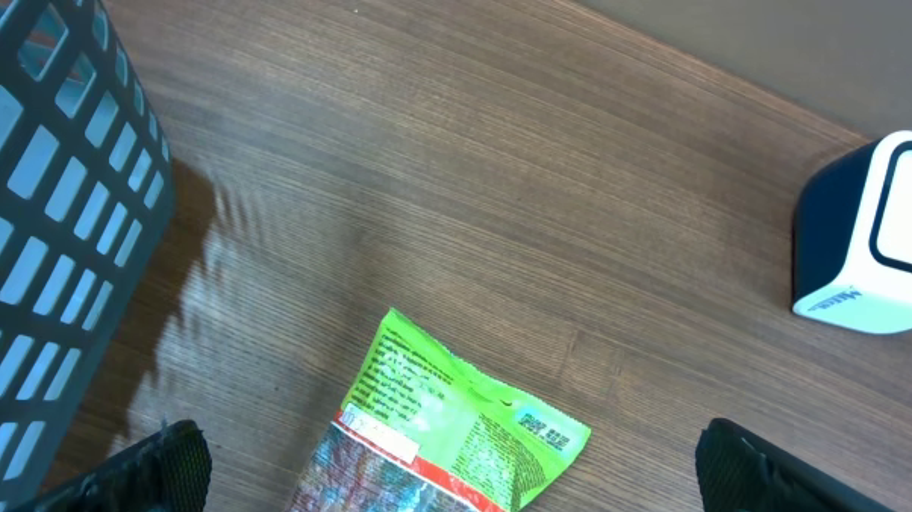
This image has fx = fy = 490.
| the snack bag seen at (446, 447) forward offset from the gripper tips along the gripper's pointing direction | 5 in |
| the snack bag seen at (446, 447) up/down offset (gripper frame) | down: 5 in |
